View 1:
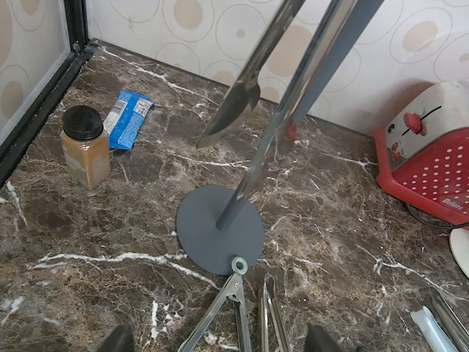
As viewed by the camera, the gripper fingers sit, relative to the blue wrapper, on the right.
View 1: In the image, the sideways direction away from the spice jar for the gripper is right.
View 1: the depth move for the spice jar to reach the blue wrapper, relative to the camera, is farther
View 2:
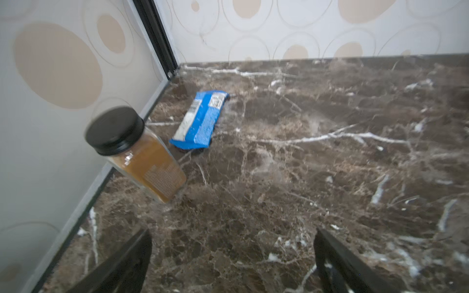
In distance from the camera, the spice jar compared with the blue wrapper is closer.
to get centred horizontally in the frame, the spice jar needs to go right.
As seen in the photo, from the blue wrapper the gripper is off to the right.
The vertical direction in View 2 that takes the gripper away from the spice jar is down.
